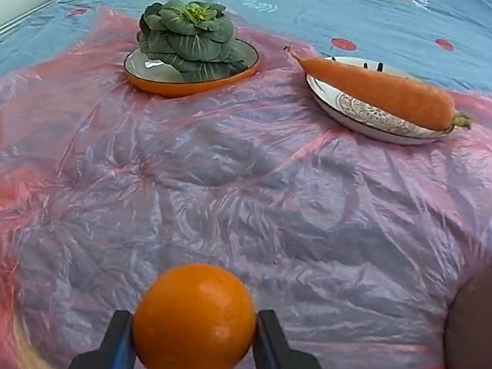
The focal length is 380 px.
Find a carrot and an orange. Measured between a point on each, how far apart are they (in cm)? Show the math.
Carrot: at (423, 105), depth ~ 35.0 cm
Orange: at (195, 318), depth ~ 10.2 cm
Difference in the image plane ~ 29.3 cm
Depth difference = 35.0 - 10.2 = 24.8 cm
Total distance = sqrt(difference in the image plane**2 + depth difference**2) = sqrt(29.3**2 + 24.8**2) = 38.4 cm
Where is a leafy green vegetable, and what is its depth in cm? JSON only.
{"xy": [189, 37], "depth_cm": 41.5}
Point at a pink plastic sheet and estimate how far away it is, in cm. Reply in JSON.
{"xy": [112, 186], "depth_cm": 33.3}
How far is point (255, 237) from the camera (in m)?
0.283
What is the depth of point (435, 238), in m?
0.262
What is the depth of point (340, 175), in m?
0.311
